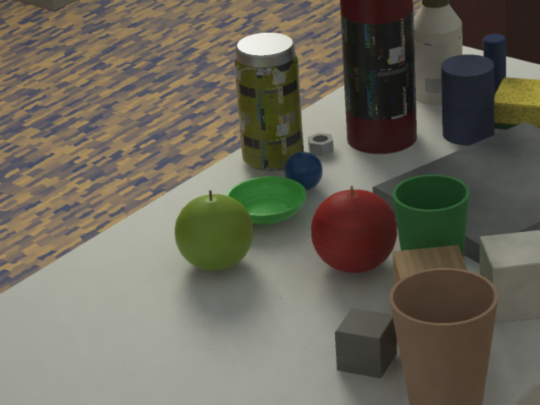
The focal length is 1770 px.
> How far off is the nut seen at (x=321, y=144) from whoever took this picture?
1.89 meters
> Depth reading at point (x=316, y=146)?
1.89 meters
> Is the camera closer to the bowl seen at (x=269, y=198) than to the cube seen at (x=365, y=342)? (Y/N)
N
> Can you estimate how far the cup seen at (x=444, y=348) is from the nut seen at (x=321, y=144)?
0.51 meters
> Please estimate how far point (x=162, y=186) lies from the cube seen at (x=365, y=342).
2.16 meters
> how far between the bowl seen at (x=269, y=198) and point (x=334, y=43)
2.44 meters
